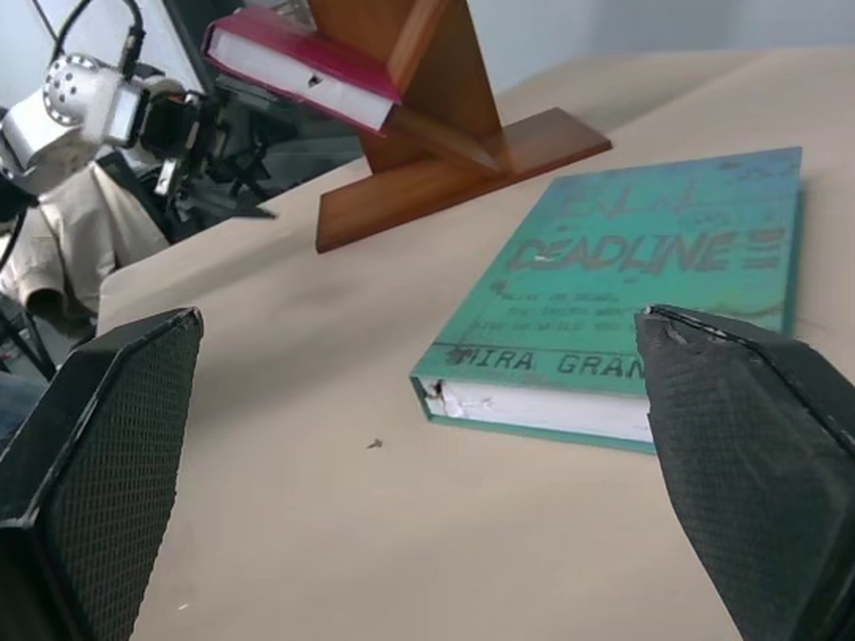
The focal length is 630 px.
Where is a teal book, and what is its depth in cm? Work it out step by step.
Position in the image: (533, 357)
Edge pixels: (466, 299), (792, 299)
Size in the image = 792 - 466 = 326 px
True size: about 16.2 cm
Distance from the camera = focal length * true size / size in the image = 630 * 16.2 / 326 = 31.3 cm
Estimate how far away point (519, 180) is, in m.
0.58
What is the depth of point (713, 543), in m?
0.08
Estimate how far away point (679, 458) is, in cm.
8.7
